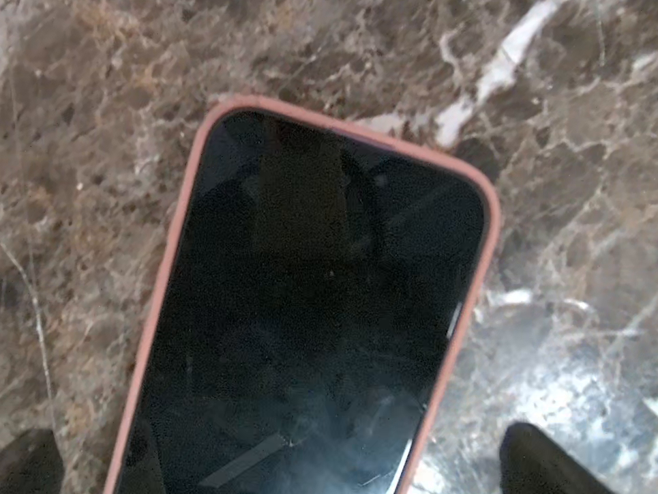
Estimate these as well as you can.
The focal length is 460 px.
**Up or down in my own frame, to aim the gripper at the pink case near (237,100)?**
For pointing at the pink case near (237,100), the required vertical shift in gripper coordinates is up.

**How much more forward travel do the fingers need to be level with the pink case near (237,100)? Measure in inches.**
Projected onto the approach axis, the distance from the fingertips to the pink case near (237,100) comes to 1.6 in.

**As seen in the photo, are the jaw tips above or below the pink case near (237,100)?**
In the photo, the jaw tips are below the pink case near (237,100).

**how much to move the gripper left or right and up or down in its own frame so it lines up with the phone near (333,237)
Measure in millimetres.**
To line the gripper up with the phone near (333,237) in its own frame, it should move 14 mm to the right and 28 mm up.

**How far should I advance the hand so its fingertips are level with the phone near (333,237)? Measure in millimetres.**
The remaining forward travel before the fingers are even with the phone near (333,237) is 32 mm.

